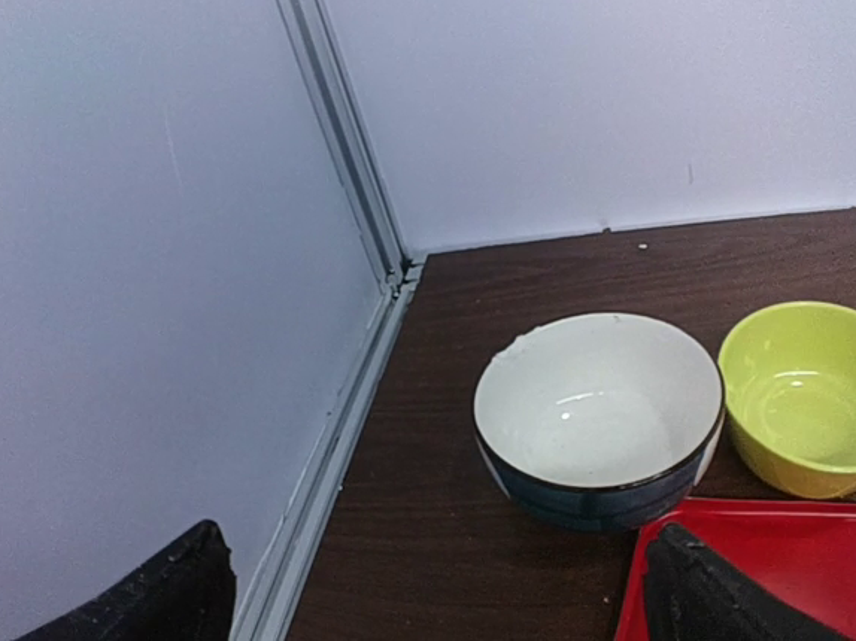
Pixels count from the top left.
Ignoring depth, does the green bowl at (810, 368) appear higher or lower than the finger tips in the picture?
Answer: Higher.
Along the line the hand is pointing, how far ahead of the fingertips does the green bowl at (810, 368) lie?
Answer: 134 mm.
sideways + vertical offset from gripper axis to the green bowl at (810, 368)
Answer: Right 216 mm, down 46 mm.
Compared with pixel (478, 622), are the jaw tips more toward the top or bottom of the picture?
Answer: Top.
